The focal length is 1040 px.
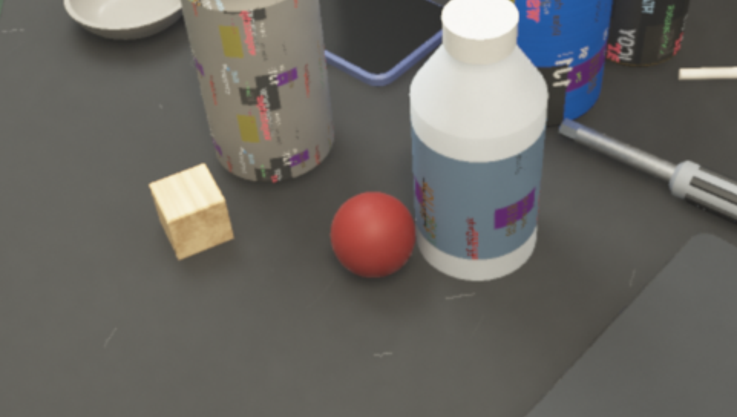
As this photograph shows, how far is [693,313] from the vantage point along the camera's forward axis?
458mm

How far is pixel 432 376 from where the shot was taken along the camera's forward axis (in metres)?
0.455

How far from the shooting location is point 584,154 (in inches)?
21.28

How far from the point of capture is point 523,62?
0.425 meters

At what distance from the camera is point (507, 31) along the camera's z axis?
40.3 cm

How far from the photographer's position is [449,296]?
483mm

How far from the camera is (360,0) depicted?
24.77 inches

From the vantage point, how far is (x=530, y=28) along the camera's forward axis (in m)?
0.503

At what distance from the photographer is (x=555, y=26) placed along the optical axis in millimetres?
501
